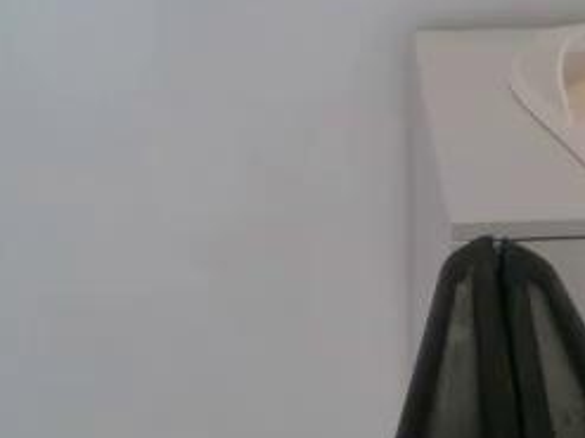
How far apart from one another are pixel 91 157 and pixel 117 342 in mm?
162

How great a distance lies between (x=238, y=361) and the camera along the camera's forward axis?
0.66 meters

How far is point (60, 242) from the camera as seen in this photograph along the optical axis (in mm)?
610

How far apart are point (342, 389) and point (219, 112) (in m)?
0.27

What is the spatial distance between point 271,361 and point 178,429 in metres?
0.12

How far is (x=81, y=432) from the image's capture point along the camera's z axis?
70.5 cm

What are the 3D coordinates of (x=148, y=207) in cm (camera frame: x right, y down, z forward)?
(-10.2, -0.7, 59.3)

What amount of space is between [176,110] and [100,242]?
0.12 meters

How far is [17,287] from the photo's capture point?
24.84 inches

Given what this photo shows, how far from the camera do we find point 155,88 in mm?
551

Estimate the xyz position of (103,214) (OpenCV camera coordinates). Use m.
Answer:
(-0.135, -0.001, 0.598)

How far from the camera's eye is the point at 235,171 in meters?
0.58

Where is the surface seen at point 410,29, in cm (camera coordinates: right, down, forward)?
(8.1, -12.6, 52.3)

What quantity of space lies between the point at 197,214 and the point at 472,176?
308mm

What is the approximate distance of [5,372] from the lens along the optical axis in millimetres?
673

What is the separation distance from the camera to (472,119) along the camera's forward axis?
37.6cm

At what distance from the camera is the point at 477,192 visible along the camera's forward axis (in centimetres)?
31.1

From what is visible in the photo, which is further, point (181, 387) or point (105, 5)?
point (181, 387)

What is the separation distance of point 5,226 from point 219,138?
173mm
